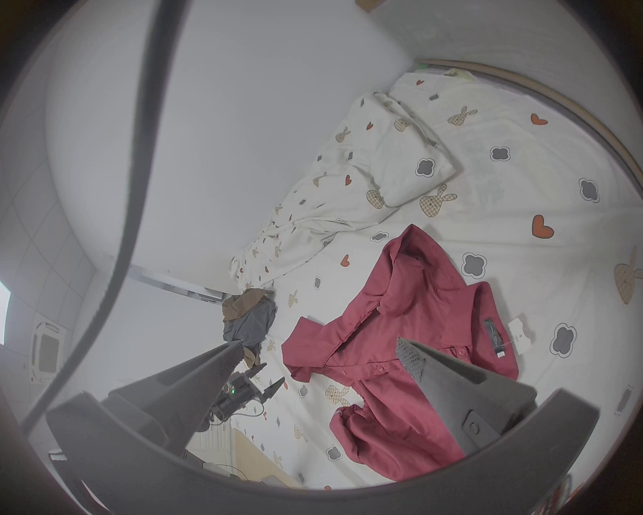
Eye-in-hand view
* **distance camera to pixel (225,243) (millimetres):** 1451
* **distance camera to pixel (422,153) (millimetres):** 312
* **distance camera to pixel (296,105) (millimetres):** 668
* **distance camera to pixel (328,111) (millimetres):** 698
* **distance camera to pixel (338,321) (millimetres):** 410
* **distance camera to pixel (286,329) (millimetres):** 683
